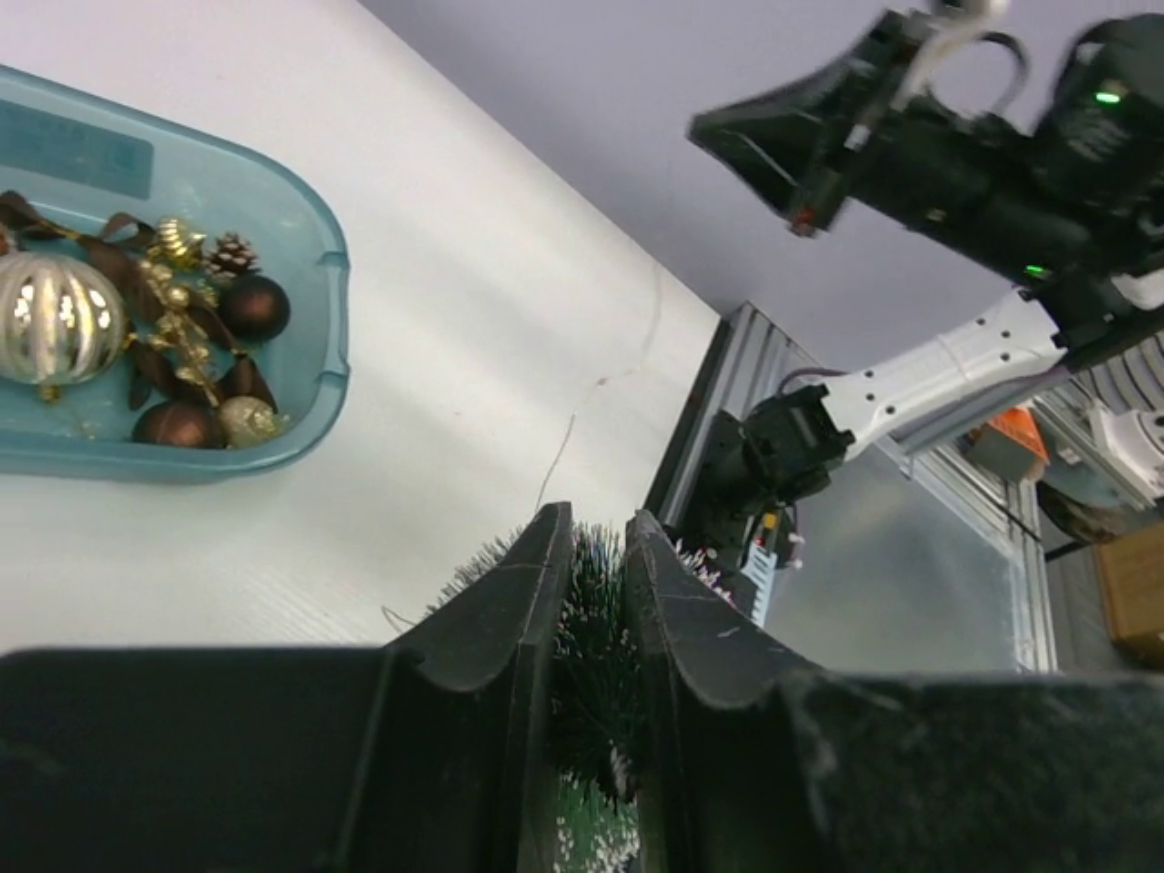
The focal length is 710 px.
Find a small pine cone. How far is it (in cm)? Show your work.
Pixel: (231, 259)
Opposite edges: (205, 270), (250, 246)
Span in the image = sqrt((250 - 205)^2 + (270 - 246)^2) = 51 px
Physical span ≈ 3.5 cm
Distance from the camera = focal length * physical span / span in the image = 710 * 3.5 / 51 = 48.7 cm
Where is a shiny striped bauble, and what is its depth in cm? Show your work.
Pixel: (62, 313)
Opposite edges: (64, 255), (64, 386)
Span in the image = 386 - 255 = 131 px
Physical span ≈ 7.3 cm
Distance from the camera = focal length * physical span / span in the image = 710 * 7.3 / 131 = 39.6 cm
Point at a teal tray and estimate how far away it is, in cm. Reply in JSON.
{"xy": [91, 159], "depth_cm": 45.9}
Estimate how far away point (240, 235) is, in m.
0.517
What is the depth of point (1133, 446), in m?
1.332
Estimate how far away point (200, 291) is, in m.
0.493
